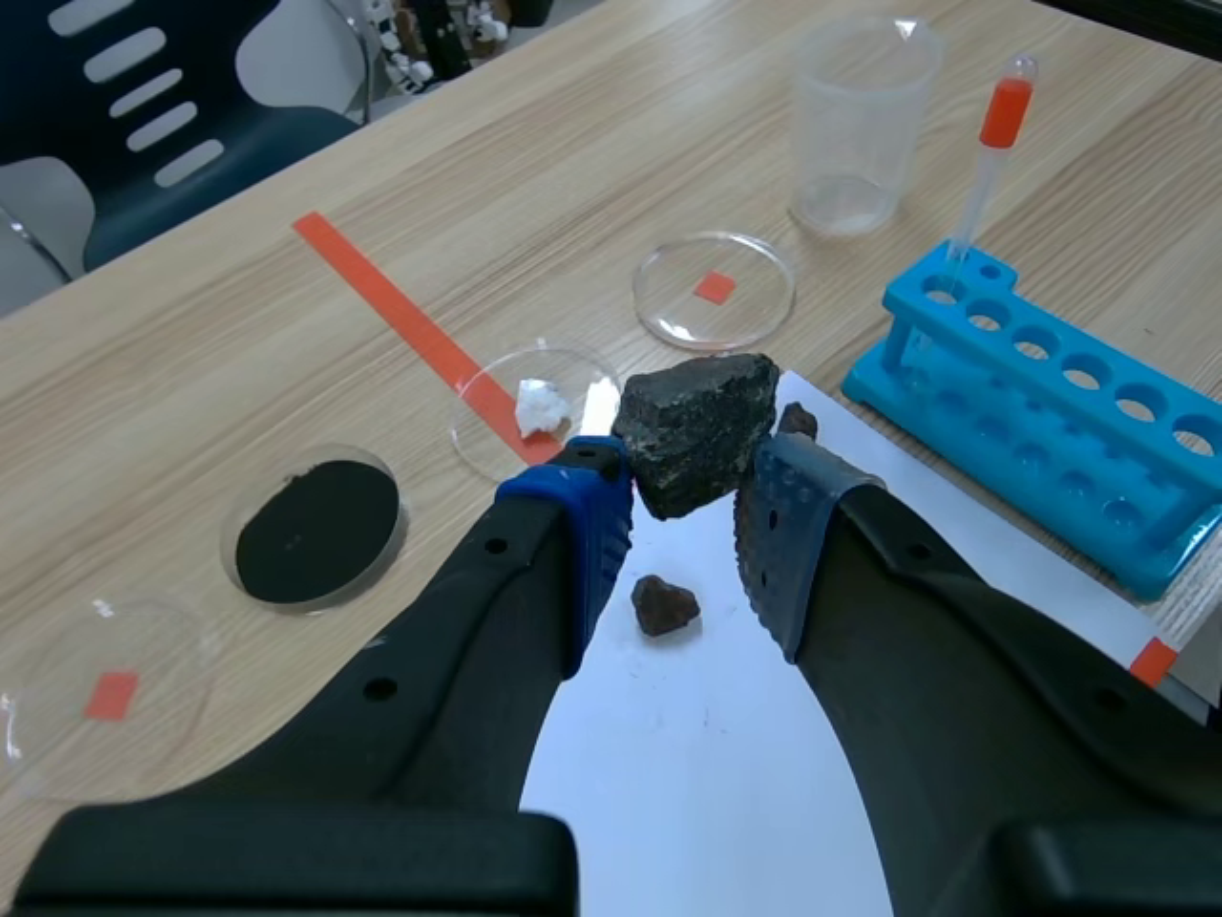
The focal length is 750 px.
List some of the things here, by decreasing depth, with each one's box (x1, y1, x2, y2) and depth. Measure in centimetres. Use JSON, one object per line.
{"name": "dark blue chair", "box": [0, 0, 359, 271], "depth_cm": 92.6}
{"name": "clear petri dish", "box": [632, 231, 794, 352], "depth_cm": 43.5}
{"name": "clear plastic cup", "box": [792, 15, 943, 237], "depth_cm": 42.8}
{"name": "clear petri dish", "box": [451, 340, 621, 483], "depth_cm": 40.2}
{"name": "white cotton piece", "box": [516, 378, 571, 439], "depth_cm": 38.0}
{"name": "petri dish with black powder", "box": [221, 445, 409, 613], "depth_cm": 36.3}
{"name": "small brown rock", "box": [777, 401, 817, 439], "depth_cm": 35.3}
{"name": "clear petri dish", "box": [4, 596, 218, 802], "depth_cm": 33.0}
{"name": "blue test tube rack", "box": [842, 245, 1222, 600], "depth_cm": 31.4}
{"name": "small brown rock", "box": [632, 575, 701, 636], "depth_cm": 30.9}
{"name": "white paper sheet", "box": [523, 373, 1155, 917], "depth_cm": 28.9}
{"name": "plastic dropper", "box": [947, 55, 1039, 281], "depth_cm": 26.7}

